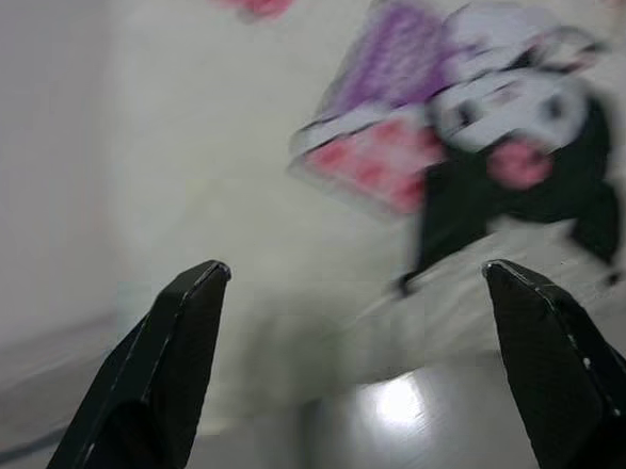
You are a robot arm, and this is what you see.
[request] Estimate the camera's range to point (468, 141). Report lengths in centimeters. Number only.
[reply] 30.5
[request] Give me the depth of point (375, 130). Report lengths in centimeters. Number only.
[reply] 30.5
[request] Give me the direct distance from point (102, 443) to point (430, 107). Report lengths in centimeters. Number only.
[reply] 30.2
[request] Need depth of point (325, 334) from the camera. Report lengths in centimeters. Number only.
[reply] 28.0
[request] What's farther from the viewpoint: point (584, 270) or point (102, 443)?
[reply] point (584, 270)
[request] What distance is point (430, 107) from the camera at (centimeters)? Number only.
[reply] 31.3
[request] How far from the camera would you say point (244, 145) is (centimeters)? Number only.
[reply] 30.2
